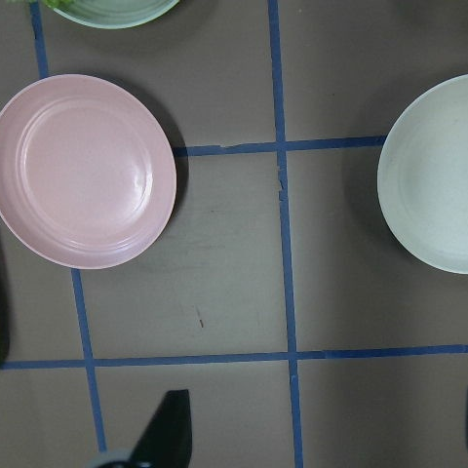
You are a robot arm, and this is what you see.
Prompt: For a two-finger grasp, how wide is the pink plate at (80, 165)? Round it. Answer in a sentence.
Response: It's about 8 inches across.

